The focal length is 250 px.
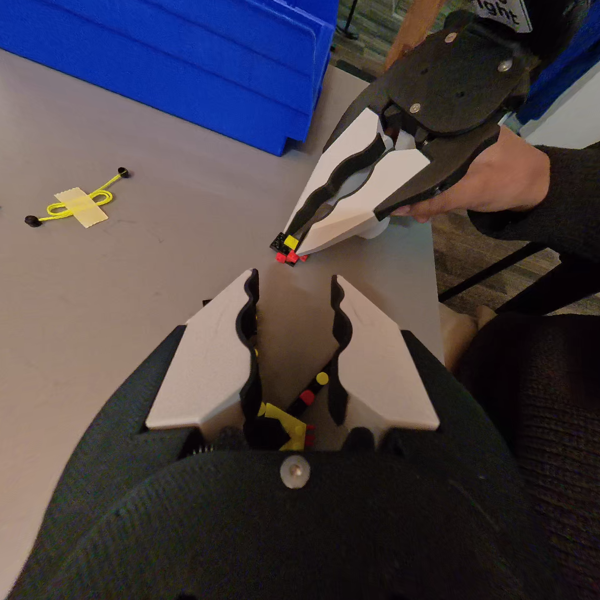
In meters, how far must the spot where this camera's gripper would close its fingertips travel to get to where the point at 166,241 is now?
0.107

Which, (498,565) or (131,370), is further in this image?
(131,370)

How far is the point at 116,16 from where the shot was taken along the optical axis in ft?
0.581

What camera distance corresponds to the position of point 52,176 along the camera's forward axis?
0.180m

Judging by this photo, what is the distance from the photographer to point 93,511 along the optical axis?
0.157 ft

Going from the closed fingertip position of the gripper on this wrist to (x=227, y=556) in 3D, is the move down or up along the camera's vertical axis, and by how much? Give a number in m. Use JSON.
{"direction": "down", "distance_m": 0.055}

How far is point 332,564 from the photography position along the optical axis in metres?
0.039

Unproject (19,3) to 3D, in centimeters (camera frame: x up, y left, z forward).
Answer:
(21.4, 20.2, 18.2)

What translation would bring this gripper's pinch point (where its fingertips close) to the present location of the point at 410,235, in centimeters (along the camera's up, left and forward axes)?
(5.3, -11.6, 11.1)

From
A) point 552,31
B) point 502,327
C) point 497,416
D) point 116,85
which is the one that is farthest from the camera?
point 502,327

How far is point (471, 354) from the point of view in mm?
257

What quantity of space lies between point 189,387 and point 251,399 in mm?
18

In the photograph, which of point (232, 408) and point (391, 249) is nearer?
point (232, 408)

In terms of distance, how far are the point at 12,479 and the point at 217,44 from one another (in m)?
0.282

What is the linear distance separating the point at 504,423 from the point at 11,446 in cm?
28.9

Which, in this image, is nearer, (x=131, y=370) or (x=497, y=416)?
(x=131, y=370)

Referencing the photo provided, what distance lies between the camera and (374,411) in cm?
6.5

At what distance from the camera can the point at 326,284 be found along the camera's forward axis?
0.685 feet

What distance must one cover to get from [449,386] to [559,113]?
3.069 metres

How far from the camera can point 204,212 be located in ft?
0.672

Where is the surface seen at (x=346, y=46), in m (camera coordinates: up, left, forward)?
(2.130, -0.390, 2.114)

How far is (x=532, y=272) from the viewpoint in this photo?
60.79 inches

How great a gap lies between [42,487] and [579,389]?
0.304 metres

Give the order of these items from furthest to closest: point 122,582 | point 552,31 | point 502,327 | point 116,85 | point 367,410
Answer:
1. point 502,327
2. point 116,85
3. point 552,31
4. point 367,410
5. point 122,582

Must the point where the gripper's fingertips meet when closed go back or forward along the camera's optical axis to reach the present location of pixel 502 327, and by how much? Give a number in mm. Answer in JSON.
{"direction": "forward", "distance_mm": 119}

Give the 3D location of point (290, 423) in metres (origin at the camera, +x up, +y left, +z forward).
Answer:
(-0.068, 0.005, 0.139)

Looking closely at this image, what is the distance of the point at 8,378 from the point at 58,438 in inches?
1.61
